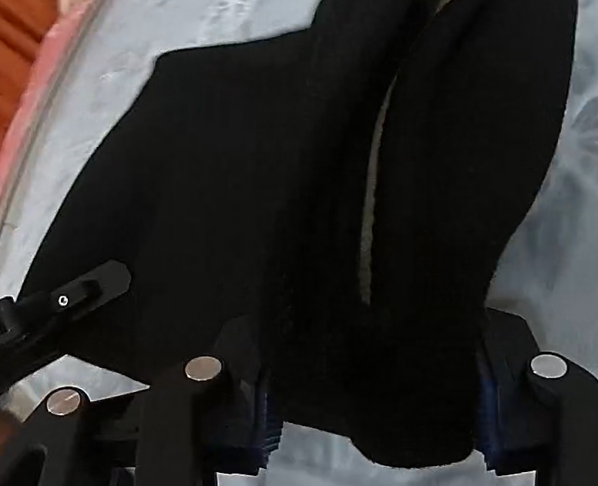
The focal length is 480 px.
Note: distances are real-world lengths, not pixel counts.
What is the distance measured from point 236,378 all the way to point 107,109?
634 millimetres

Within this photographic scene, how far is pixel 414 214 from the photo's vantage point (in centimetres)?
11.6

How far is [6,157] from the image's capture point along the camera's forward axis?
69.93 inches

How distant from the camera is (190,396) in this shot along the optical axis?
3.08 inches

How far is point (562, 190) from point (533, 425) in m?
0.113

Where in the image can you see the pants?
[297,143]

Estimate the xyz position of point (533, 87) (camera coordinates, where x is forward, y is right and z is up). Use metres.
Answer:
(0.118, 0.066, 0.043)

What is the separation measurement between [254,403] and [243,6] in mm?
427

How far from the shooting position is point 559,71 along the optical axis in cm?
11.7

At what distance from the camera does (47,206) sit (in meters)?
0.691

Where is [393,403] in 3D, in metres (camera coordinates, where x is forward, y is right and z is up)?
(0.111, 0.022, -0.040)

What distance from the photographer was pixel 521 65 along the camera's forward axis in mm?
120

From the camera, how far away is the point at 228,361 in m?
0.093

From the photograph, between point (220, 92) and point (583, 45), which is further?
point (220, 92)

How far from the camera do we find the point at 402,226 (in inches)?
4.52

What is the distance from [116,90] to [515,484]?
0.665 metres

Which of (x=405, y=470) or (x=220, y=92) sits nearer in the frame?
(x=405, y=470)

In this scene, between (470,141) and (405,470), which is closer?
(470,141)
